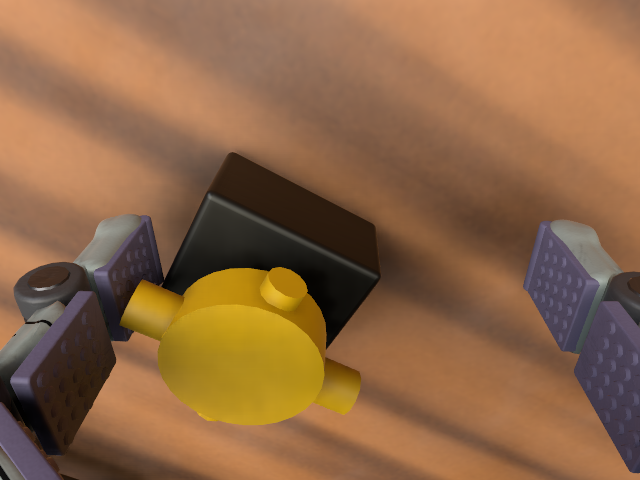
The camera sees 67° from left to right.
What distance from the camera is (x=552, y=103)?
0.441 feet

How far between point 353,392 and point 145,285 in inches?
2.26

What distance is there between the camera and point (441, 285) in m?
0.168

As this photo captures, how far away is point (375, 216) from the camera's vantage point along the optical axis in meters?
0.155

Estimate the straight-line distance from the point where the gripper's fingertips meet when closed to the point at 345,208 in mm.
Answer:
19

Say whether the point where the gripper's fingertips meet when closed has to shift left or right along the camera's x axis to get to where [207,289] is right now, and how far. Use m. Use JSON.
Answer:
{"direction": "left", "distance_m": 0.033}

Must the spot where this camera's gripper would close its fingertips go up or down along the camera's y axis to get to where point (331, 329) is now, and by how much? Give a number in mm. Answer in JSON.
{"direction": "down", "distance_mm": 23}

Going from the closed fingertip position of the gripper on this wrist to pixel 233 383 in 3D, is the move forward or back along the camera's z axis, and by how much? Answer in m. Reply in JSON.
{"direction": "back", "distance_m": 0.021}

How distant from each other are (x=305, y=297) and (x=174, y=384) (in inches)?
1.53

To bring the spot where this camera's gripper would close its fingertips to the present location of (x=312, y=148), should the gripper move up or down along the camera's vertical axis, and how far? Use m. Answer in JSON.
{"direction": "up", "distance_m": 0.030}

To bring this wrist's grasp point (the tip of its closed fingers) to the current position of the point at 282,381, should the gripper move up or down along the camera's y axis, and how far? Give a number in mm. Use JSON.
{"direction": "down", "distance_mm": 32}

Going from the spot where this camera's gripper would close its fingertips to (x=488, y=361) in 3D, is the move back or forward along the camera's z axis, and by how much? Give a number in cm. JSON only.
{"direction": "forward", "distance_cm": 4.5}

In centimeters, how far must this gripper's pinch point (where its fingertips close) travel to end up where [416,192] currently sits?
3.1

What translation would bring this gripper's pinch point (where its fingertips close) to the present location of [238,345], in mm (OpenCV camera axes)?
(-25, 22, -28)

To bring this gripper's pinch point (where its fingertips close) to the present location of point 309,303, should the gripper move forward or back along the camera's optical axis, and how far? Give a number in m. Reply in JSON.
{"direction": "back", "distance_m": 0.021}

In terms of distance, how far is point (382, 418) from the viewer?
0.672 feet

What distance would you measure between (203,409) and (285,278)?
0.043 meters

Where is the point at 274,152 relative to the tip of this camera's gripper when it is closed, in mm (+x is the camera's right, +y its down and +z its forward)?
(-20, -29, 6)

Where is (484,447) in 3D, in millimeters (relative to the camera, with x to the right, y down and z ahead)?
(72, 91, 212)

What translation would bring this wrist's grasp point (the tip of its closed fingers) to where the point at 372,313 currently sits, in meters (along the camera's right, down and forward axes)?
(0.013, 0.024, 0.036)
